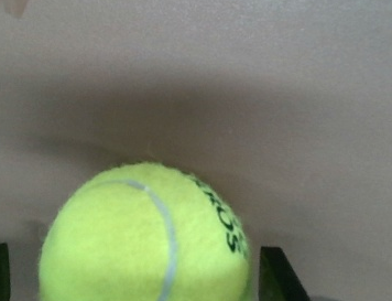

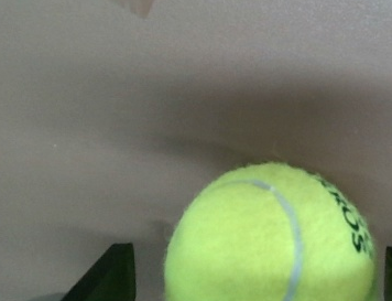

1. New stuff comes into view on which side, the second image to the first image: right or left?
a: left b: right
b
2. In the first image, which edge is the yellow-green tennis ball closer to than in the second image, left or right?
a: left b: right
a
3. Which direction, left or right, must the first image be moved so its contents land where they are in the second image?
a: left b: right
b
